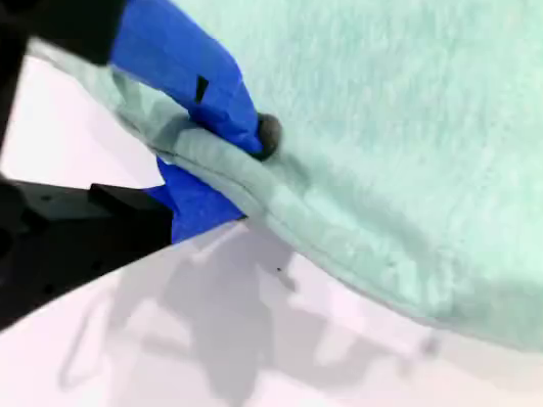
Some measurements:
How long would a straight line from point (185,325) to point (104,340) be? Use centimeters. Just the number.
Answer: 3.6
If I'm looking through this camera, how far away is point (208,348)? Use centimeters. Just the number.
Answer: 12.9
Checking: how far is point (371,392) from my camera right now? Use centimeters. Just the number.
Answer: 11.0
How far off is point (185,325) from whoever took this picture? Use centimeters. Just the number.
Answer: 13.4
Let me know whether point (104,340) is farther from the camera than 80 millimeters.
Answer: Yes
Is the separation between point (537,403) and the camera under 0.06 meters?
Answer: No
